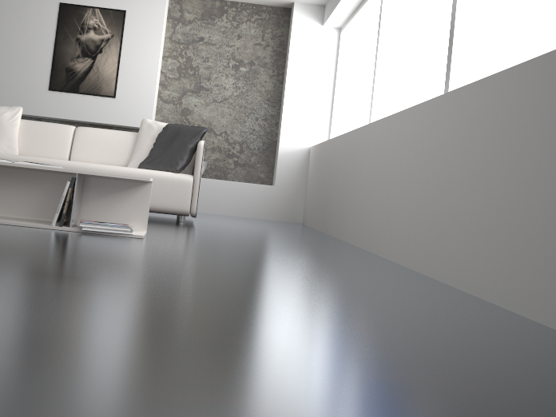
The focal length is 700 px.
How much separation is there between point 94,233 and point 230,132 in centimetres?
465

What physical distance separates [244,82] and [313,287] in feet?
19.5

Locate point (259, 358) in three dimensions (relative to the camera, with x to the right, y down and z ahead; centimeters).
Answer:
(-4, 28, 135)

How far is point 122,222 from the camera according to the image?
3903mm

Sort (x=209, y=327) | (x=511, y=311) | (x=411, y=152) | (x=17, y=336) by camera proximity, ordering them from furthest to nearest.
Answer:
(x=411, y=152), (x=511, y=311), (x=209, y=327), (x=17, y=336)

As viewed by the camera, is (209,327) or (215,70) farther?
(215,70)

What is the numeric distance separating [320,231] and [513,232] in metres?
4.17

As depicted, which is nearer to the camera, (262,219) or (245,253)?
(245,253)

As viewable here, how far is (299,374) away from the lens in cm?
126

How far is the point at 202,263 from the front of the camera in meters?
2.83

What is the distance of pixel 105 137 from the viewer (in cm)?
599

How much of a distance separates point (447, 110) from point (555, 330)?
1.41 m

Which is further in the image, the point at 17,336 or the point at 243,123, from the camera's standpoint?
the point at 243,123

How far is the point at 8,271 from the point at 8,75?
20.4ft

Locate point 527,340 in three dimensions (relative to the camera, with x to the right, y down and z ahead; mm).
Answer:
(649, 341, 1898)

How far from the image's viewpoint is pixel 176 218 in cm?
605

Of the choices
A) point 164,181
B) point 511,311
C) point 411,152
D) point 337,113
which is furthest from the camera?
point 337,113

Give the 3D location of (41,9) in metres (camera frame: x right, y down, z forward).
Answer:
(-2.65, -2.22, 7.63)

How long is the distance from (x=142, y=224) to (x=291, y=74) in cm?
440

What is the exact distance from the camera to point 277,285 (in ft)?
7.92

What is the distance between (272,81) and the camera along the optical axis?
817cm

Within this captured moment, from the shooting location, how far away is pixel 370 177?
4.78m

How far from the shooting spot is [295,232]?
19.3 feet
